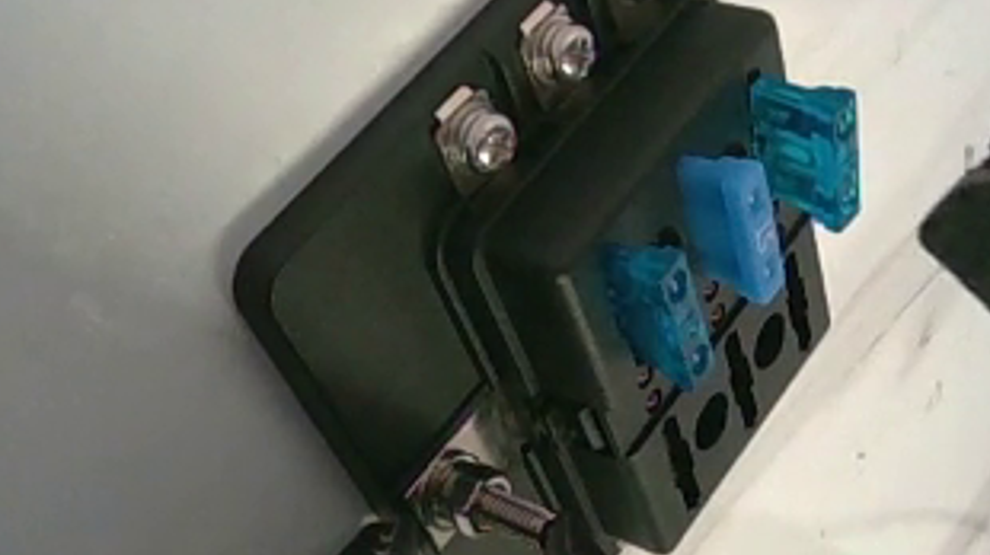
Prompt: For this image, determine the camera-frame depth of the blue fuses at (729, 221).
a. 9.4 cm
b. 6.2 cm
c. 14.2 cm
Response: c. 14.2 cm

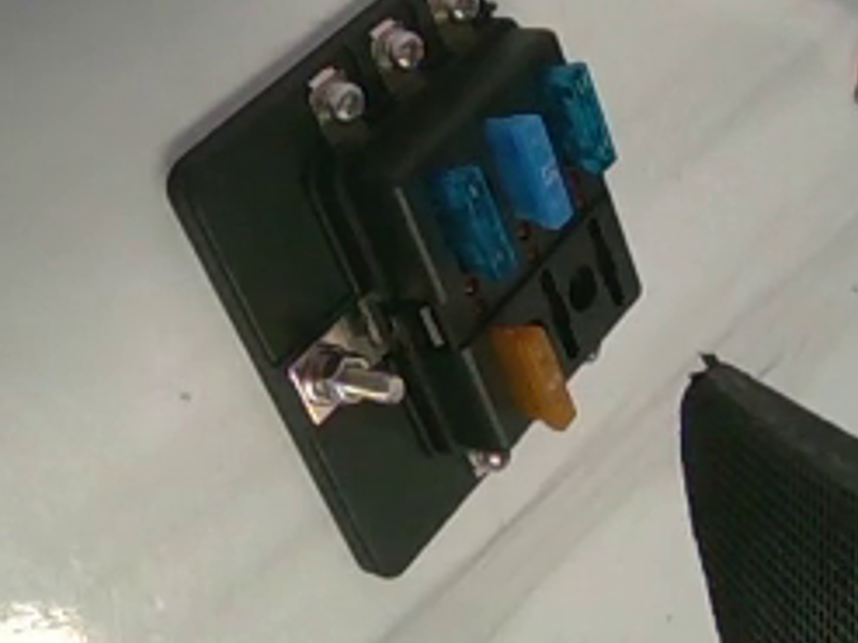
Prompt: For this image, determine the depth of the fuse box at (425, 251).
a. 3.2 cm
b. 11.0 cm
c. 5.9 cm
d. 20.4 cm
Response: d. 20.4 cm

